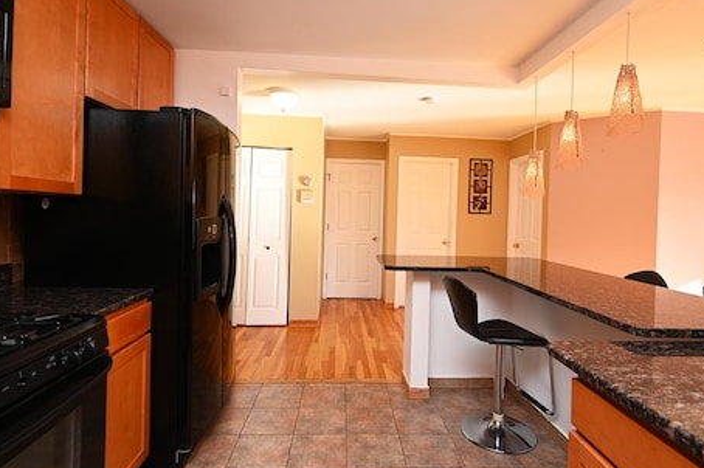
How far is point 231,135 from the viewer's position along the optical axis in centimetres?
231

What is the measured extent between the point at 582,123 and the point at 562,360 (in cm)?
401

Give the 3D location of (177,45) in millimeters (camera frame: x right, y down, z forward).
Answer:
(-1144, -1248, 2679)

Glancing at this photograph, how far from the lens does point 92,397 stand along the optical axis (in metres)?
1.31

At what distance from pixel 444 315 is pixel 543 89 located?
204 centimetres

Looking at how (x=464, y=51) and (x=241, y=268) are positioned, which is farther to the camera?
(x=241, y=268)

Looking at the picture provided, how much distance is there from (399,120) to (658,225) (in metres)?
2.85

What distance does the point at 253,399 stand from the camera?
8.87 feet

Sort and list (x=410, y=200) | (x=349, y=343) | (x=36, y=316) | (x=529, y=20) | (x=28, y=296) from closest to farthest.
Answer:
(x=36, y=316)
(x=28, y=296)
(x=529, y=20)
(x=349, y=343)
(x=410, y=200)

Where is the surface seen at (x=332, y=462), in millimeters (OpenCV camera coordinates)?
(-88, 1101, 2026)

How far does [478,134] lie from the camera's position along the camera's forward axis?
5237 mm

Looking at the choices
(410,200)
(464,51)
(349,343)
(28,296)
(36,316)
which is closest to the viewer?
(36,316)

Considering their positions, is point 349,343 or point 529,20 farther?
point 349,343

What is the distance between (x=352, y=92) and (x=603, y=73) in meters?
1.96

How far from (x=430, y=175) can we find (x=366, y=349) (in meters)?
2.64

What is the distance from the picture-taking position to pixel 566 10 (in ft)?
6.67

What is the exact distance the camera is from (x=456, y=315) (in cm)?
217

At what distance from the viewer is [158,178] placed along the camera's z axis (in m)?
1.83

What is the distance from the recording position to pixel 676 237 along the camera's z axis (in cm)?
392

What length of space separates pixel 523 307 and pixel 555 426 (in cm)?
69

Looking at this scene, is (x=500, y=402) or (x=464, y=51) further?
(x=464, y=51)

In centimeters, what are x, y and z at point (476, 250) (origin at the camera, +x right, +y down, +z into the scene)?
(173, 21, 556)

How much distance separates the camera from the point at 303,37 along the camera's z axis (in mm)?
2489
